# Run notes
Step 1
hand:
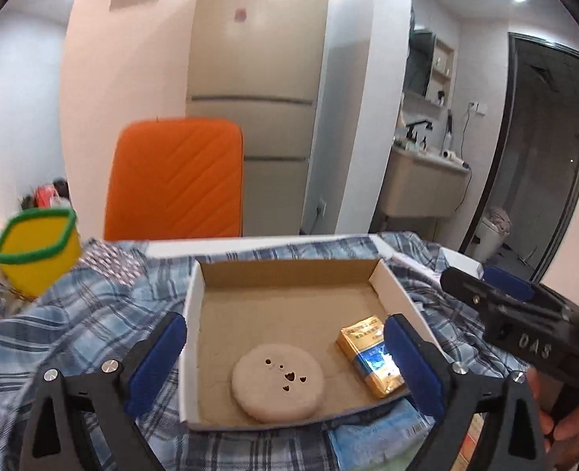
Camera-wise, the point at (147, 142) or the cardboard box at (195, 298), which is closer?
The cardboard box at (195, 298) is nearer the lens.
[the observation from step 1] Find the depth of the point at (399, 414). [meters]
Approximately 0.143 metres.
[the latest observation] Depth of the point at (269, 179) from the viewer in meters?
It's 1.016 metres away.
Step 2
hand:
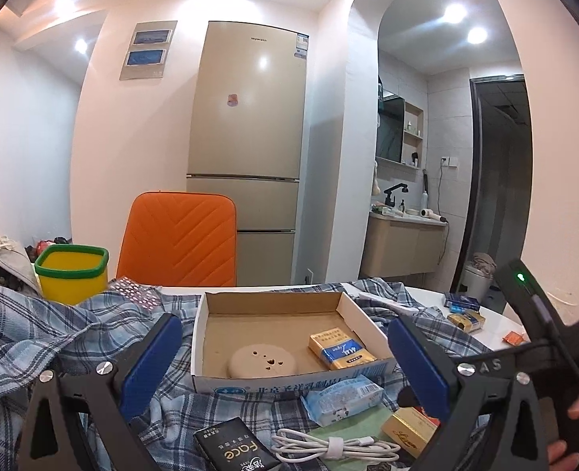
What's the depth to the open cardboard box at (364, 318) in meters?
Around 0.343 metres.
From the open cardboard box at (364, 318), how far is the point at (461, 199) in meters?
Best guess: 1.907 metres.
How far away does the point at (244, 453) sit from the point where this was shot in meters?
I'd estimate 0.134 metres.
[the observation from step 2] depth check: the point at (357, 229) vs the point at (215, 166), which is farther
I'd go with the point at (357, 229).
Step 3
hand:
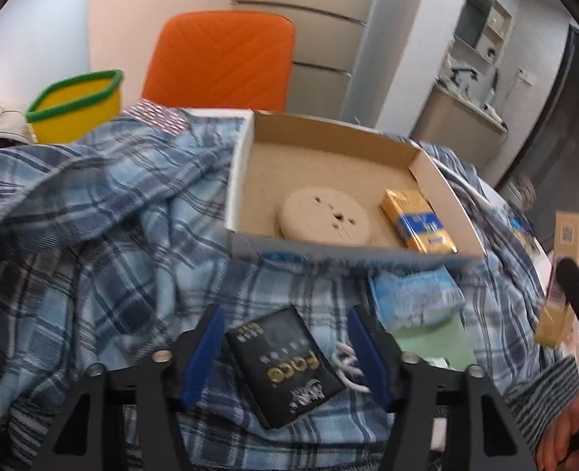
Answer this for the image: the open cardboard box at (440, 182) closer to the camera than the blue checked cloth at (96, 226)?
Nope.
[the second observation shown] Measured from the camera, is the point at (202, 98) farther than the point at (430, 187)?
Nope.
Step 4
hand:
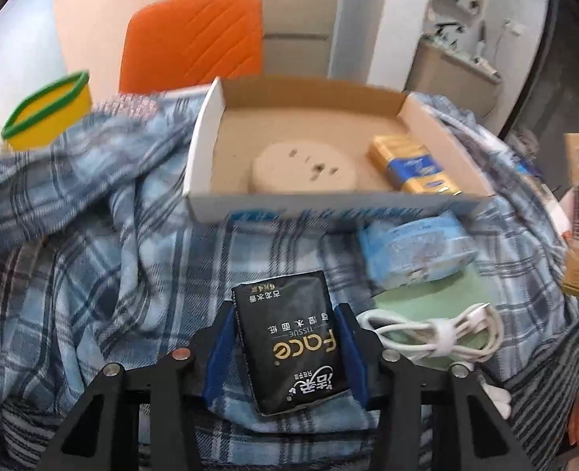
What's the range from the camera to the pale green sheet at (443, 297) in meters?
The pale green sheet at (443, 297) sits about 0.136 metres away.
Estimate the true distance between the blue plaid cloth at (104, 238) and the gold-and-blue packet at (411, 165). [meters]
Close to 0.252 metres.
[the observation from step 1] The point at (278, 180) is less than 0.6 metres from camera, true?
Nope.
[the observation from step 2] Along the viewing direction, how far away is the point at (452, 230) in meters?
About 1.749 metres from the camera.
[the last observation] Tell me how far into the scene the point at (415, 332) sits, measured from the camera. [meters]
0.117 metres from the camera.
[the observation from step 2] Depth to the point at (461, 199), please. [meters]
The camera is 1.651 metres from the point at (461, 199).
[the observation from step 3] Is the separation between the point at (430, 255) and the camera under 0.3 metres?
Yep.
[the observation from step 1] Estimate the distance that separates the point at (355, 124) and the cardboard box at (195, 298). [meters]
It comes to 1.121 metres.
